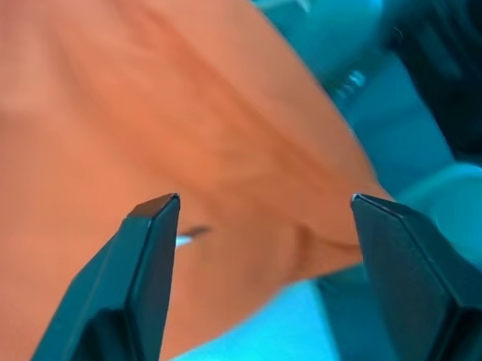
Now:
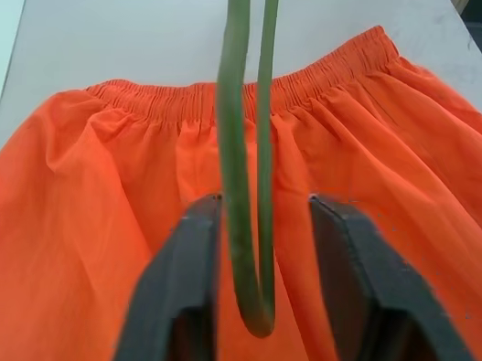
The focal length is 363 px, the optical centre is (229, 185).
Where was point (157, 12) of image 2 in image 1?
out of view
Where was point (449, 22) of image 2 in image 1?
out of view
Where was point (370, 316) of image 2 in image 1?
on the gripper
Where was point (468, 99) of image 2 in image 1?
out of view
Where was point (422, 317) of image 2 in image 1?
on the gripper
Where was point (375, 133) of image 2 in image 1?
out of view
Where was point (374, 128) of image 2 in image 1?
out of view
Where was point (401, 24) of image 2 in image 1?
out of view
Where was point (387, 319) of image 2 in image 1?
on the gripper
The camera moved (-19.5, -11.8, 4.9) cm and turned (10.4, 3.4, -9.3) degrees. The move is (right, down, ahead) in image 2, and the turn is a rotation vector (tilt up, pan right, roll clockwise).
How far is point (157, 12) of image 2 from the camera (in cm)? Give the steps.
In image 1: out of view, so can't triangulate
Estimated depth ≈ 35.9 cm
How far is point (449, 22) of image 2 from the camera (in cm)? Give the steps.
In image 1: out of view, so can't triangulate
Estimated depth ≈ 29.6 cm
